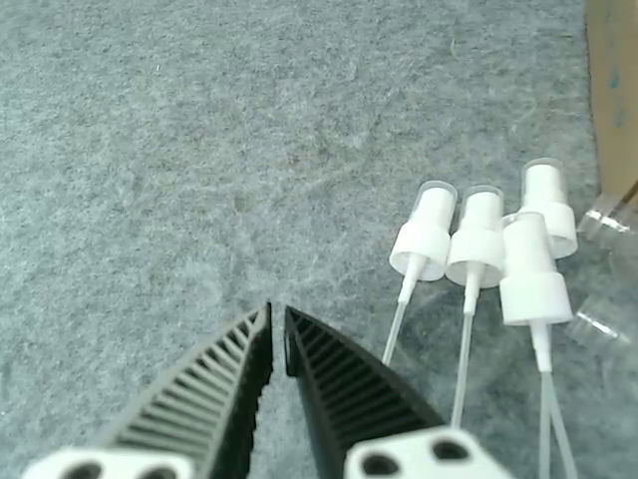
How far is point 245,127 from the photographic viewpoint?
0.25m

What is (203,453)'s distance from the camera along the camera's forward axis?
7.6cm

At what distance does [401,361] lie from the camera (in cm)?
18.5

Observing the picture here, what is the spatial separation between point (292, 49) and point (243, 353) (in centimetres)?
22.3

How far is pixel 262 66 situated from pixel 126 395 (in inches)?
7.68

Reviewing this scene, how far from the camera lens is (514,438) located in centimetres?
16.7

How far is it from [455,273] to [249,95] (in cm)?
15.7

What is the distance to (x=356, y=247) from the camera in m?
0.21

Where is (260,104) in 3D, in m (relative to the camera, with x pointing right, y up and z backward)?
(-0.033, 0.080, -0.257)

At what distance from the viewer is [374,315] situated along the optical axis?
19.6 centimetres

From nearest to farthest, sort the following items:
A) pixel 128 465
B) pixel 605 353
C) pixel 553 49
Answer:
pixel 128 465
pixel 605 353
pixel 553 49

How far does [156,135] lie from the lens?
25.6 cm

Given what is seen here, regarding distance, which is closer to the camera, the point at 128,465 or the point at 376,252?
the point at 128,465

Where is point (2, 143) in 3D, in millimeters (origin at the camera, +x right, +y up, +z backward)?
(-190, 61, -271)

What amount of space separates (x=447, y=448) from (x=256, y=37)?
271 millimetres

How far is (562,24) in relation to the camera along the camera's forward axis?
25.8 cm

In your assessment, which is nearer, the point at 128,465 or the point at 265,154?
the point at 128,465

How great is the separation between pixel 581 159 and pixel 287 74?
16.4 cm

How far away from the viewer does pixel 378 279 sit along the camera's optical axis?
0.20m

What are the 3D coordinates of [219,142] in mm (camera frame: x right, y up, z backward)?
(-54, 56, -248)

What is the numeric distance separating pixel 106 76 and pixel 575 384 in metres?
0.30

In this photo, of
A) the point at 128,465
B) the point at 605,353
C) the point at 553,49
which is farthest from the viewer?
the point at 553,49

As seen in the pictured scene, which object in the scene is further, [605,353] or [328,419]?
[605,353]
